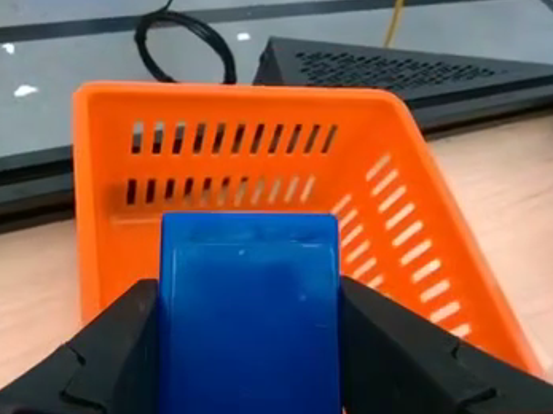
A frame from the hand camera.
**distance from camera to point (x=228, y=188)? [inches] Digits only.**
7.9

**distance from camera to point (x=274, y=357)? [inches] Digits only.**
3.7

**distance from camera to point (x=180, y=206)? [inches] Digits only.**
7.7

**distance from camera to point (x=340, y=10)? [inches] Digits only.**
77.4

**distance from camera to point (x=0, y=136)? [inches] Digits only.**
48.1

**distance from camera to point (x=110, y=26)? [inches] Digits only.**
62.2

